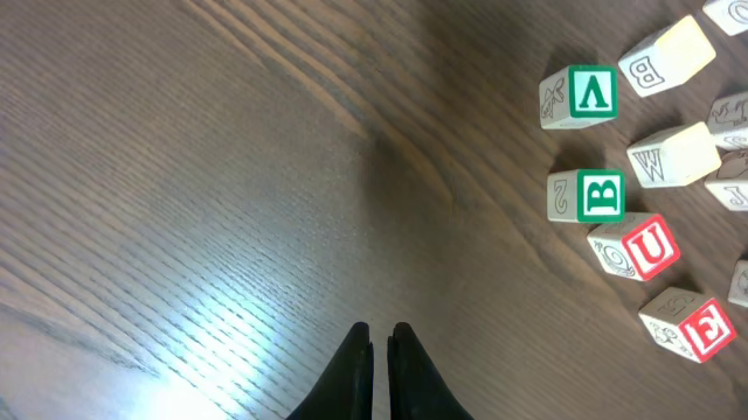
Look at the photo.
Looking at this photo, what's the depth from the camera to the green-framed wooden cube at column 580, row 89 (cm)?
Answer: 21.4 centimetres
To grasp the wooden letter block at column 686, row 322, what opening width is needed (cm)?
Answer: 4.2 centimetres
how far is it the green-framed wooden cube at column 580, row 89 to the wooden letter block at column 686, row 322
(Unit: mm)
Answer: 153 millimetres
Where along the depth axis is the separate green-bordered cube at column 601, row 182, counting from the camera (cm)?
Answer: 21.6 centimetres
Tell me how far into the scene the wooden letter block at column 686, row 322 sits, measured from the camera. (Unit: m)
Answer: 0.223 metres
